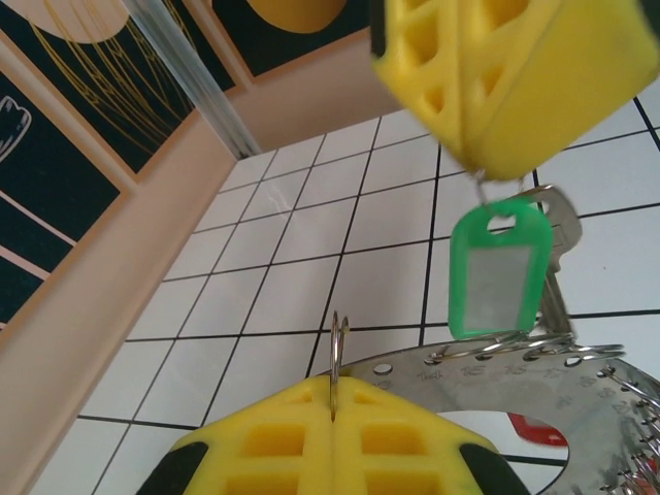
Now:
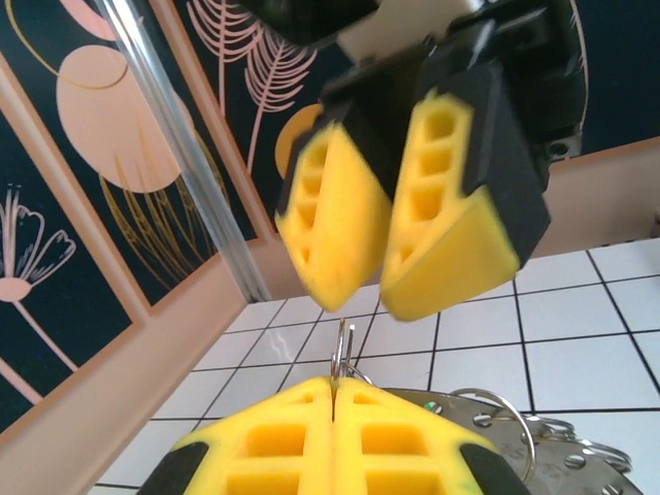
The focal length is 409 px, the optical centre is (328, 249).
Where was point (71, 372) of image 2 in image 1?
[71, 247]
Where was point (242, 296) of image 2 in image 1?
[231, 153]
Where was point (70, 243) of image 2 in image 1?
[24, 111]
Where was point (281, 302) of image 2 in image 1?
[271, 154]
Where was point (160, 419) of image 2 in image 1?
[171, 280]
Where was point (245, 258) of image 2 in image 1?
[227, 111]
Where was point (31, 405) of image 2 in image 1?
[40, 281]
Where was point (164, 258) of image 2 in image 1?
[136, 119]
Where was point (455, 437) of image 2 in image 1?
on the gripper
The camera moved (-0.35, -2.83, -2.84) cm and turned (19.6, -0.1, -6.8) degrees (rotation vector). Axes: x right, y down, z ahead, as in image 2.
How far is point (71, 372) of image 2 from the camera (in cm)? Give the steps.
Match in image 1: (71, 247)
Lens distortion: small
Corrected for the turn = (71, 247) rotated by (-19.6, 0.1, 6.8) degrees = (54, 359)
Shift in x = 54 - 71 = -17 px
Pixels from centre = 54 - 328 = -274 px
Depth = (focal length * move right - pixels from centre * move ahead) / shift = (409 * (-0.35) - (-274) * (-2.84)) / (-17) = (-143.15 - 778.16) / (-17) = -921.31 / (-17) = 54.2 cm
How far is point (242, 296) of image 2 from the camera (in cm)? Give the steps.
Match in image 1: (231, 153)
Lens distortion: small
Corrected for the turn = (231, 153) rotated by (-19.6, 0.1, 6.8) degrees = (238, 284)
Shift in y = 284 - 296 = -12 px
Pixels from centre = 284 - 249 = 35 px
Depth = (focal length * move down - pixels from centre * move ahead) / shift = (409 * (-2.83) - 35 * (-2.84)) / (-12) = (-1157.47 - (-99.4)) / (-12) = -1058.07 / (-12) = 88.2 cm
